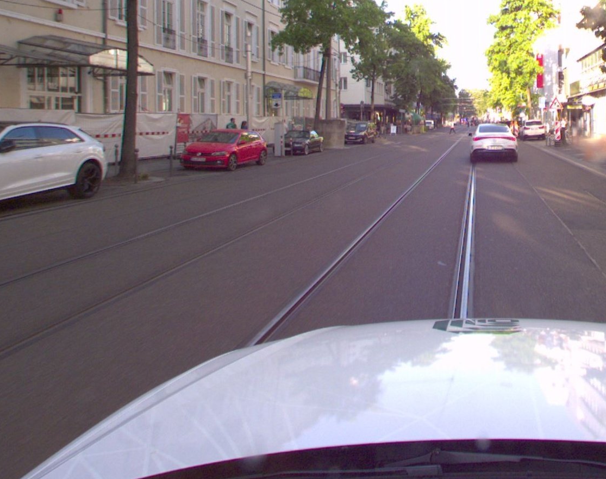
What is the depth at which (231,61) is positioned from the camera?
104 ft

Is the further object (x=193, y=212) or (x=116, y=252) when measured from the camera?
(x=193, y=212)

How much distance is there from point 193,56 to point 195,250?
896 inches

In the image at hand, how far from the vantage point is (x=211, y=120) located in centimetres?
2834

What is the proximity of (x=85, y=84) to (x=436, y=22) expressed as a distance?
2072 inches

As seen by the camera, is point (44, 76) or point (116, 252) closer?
point (116, 252)

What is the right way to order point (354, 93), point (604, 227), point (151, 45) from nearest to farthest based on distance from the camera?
point (604, 227), point (151, 45), point (354, 93)

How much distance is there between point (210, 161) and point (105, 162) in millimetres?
5951

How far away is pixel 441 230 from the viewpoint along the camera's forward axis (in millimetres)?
7317

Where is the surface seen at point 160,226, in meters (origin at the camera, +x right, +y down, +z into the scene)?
(-2.01, -0.26, 9.15)

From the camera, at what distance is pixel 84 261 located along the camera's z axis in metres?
7.29

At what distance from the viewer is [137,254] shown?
739cm

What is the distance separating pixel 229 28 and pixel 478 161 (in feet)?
63.1

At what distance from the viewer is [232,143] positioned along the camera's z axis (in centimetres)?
2045

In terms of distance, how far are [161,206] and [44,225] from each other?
6.26 feet

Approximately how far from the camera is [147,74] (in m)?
20.8

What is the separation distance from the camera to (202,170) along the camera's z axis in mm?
20219

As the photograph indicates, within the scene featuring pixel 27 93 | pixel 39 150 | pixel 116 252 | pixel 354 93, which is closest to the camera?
pixel 116 252

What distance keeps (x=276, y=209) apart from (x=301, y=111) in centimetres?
3479

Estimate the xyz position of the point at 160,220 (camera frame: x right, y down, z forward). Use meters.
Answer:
(-2.15, -0.37, 9.73)

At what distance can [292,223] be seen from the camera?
8563 mm

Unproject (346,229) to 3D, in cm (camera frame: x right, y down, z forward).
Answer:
(63, -12, 781)

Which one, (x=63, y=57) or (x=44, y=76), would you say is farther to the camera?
(x=44, y=76)
